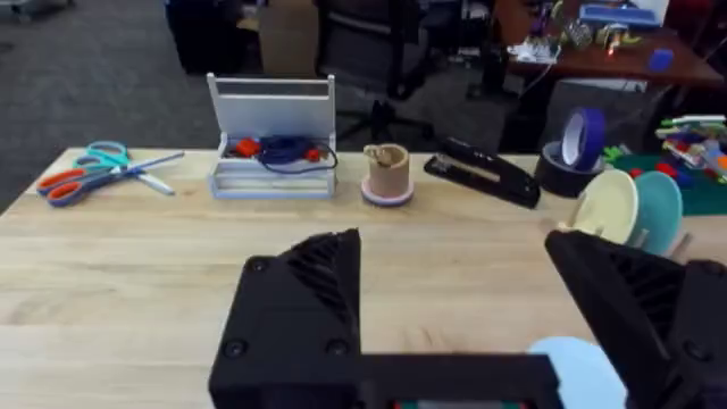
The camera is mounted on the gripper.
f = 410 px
Measure how far the spot at (224, 118) and the spot at (489, 117) are from each other. I need it in feet. 7.5
Give me the direct distance from the spot at (395, 35) to the spot at (420, 71). I need it in feet. 0.8
Tell me the distance from the camera to the spot at (489, 117). I need it in feet. 8.7
At what distance from the camera does the spot at (224, 118) appear, in feet? 2.1
Depth reading at the spot at (478, 206), in feet? 2.0
